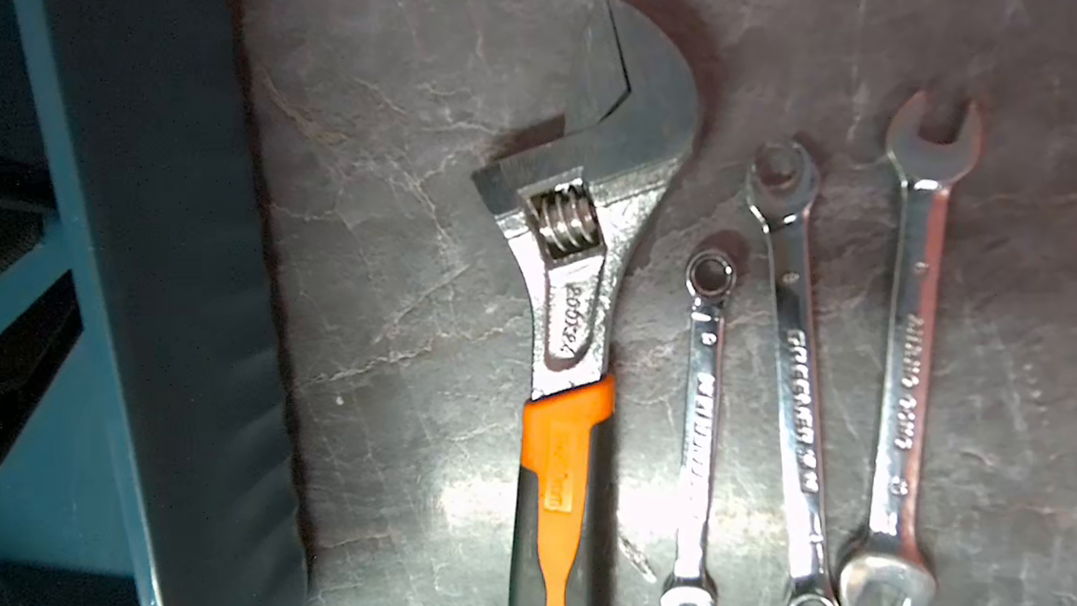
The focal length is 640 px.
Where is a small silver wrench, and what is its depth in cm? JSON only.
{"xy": [886, 561], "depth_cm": 16.2}
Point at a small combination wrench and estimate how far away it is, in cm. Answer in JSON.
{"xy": [688, 589], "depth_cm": 17.8}
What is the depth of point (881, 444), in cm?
15.9
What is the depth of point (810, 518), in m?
0.167
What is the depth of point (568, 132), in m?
0.149
